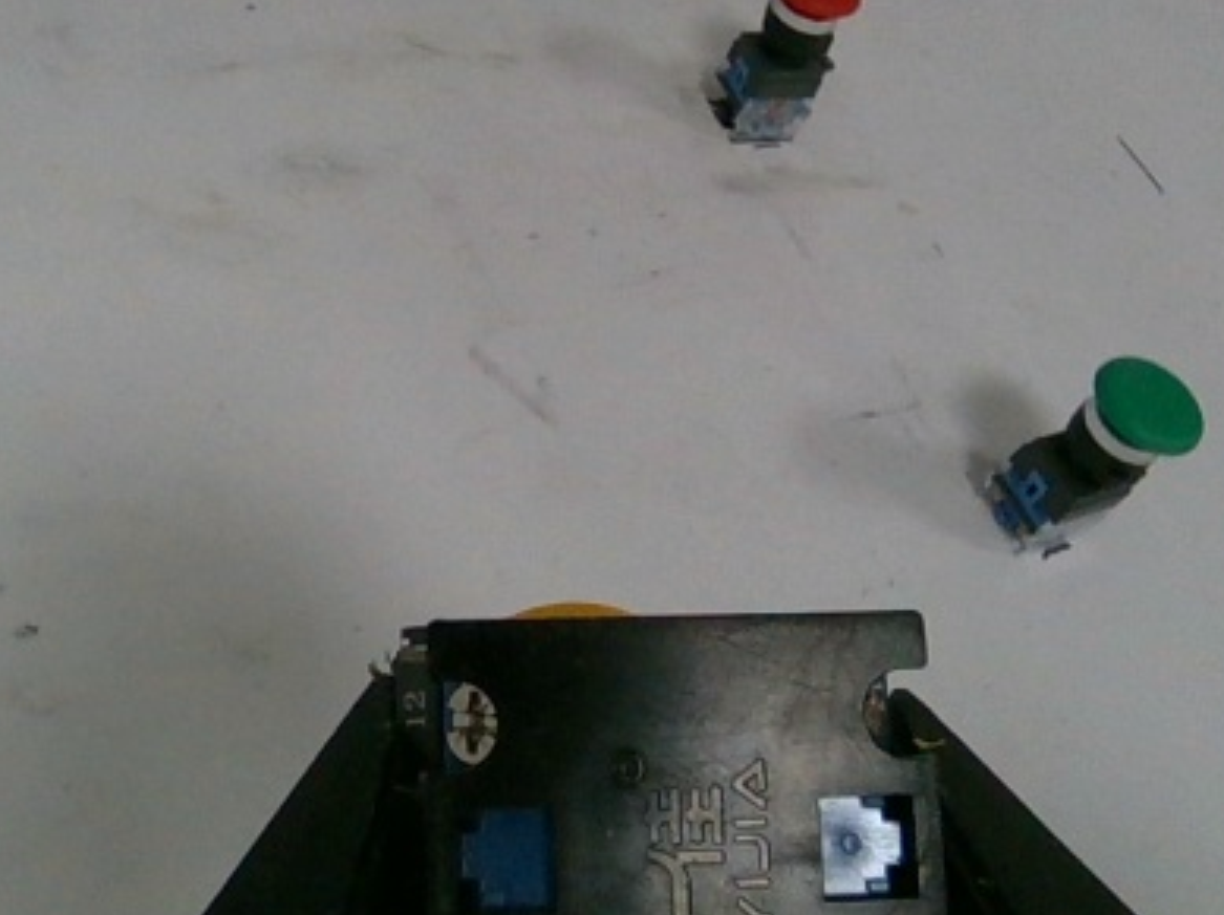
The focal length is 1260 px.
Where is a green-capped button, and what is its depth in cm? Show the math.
Location: (1150, 407)
Opposite edges: (1099, 375), (1196, 440)
Span in the image = sqrt((1196 - 1099)**2 + (440 - 375)**2) = 117 px
Physical span ~ 3.7 cm
Depth = focal length * physical span / span in the image = 1260 * 3.7 / 117 = 39.8 cm
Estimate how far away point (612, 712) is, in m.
0.086
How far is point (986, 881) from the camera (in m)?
0.075
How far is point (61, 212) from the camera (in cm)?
42.9
